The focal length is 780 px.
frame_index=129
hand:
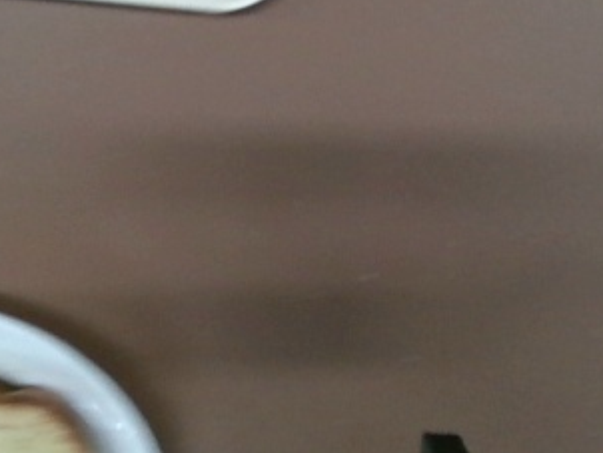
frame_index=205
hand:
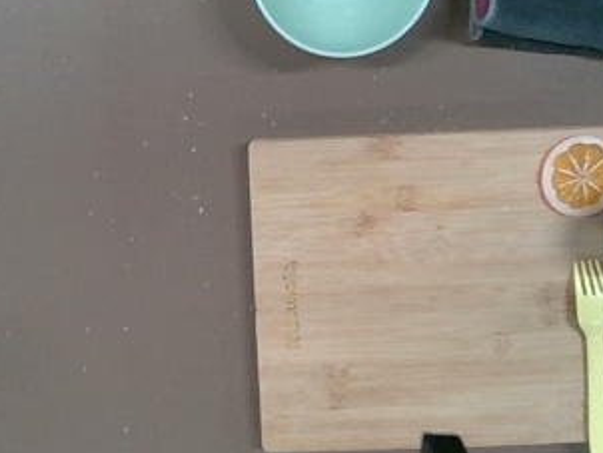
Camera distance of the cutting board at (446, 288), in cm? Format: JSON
{"estimate_cm": 57.3}
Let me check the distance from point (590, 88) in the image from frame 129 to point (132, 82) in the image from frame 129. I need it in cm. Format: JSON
{"estimate_cm": 21.8}
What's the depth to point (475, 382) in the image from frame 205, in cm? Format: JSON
{"estimate_cm": 59.2}
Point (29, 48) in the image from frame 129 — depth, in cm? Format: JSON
{"estimate_cm": 32.6}
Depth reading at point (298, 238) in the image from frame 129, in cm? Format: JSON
{"estimate_cm": 37.4}
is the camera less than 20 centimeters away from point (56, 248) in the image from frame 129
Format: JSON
{"estimate": false}
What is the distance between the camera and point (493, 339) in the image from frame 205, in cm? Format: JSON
{"estimate_cm": 58.4}
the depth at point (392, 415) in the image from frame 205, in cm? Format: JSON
{"estimate_cm": 59.6}
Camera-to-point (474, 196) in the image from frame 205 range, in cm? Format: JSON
{"estimate_cm": 55.8}
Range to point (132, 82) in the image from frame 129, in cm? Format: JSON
{"estimate_cm": 33.8}
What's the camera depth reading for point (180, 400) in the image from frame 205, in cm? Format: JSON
{"estimate_cm": 60.2}
